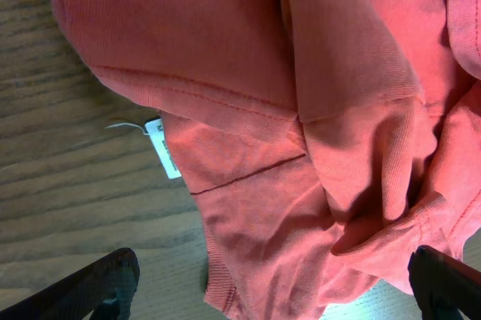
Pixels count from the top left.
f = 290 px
Input: Would the gripper still be short of the small white tag after advancing 0.03 m in the direction it points?
Output: Yes
Input: In order to align with the small white tag, should the arm translate left or right?
Output: left
